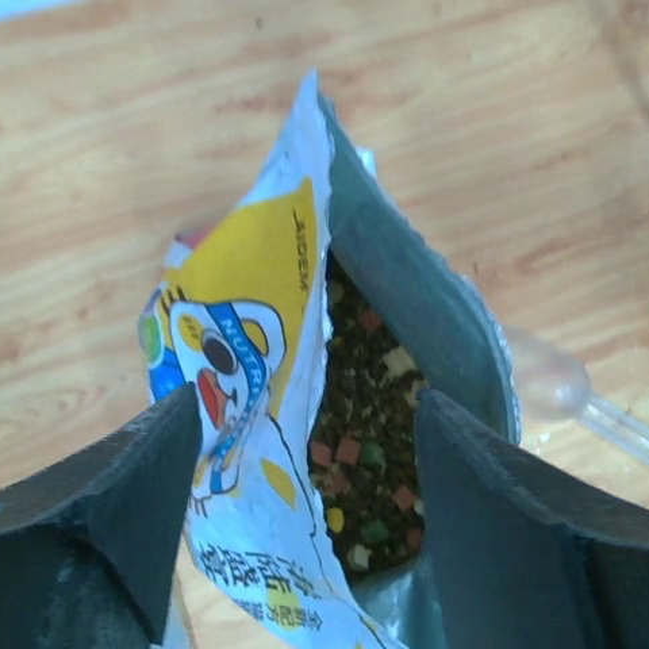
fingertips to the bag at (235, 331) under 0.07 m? nope
